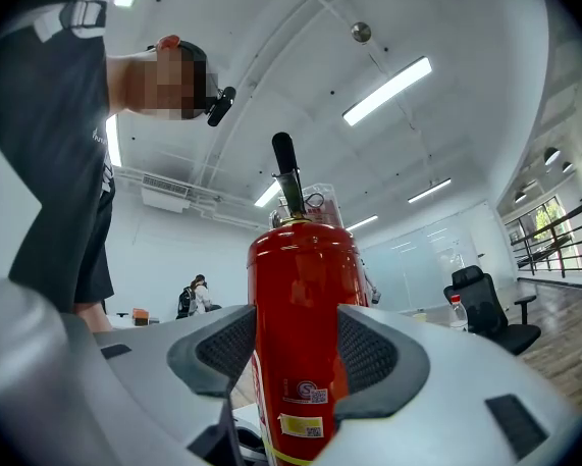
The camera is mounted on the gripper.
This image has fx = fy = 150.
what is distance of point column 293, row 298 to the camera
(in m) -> Estimated at 0.122 m.
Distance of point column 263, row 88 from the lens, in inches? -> It's 69.6 in away.
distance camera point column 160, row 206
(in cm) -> 276.0 cm from the camera.
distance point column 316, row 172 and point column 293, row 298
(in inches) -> 154.9 in
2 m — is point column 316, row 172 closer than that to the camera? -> No
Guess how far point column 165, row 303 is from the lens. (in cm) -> The camera is 246.6 cm from point column 165, row 303.
